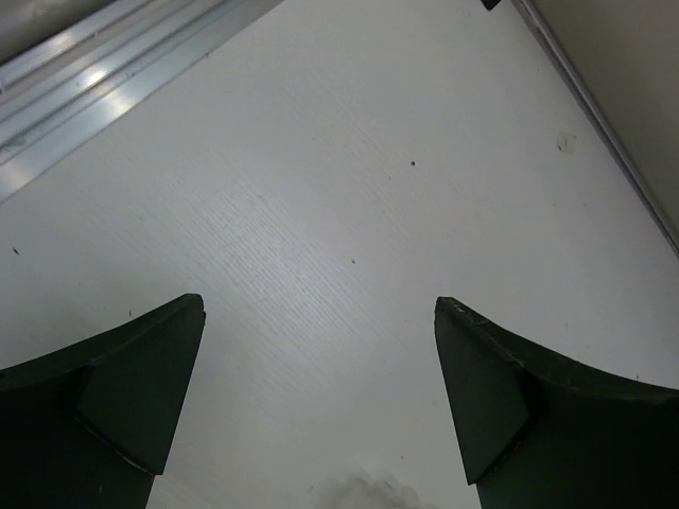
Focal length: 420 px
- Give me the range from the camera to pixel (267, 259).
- The camera is 283 mm from pixel (267, 259).
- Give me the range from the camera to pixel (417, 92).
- The camera is 352 mm from pixel (417, 92).
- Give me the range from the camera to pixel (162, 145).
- The camera is 261 mm from pixel (162, 145).
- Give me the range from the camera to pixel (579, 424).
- The camera is 62 mm from pixel (579, 424).
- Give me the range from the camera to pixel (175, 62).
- The camera is 272 mm from pixel (175, 62).
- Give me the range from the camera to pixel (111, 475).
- The camera is 90 mm from pixel (111, 475).
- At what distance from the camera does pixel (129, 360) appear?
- The camera is 98 mm from pixel (129, 360).
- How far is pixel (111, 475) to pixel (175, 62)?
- roughly 259 mm
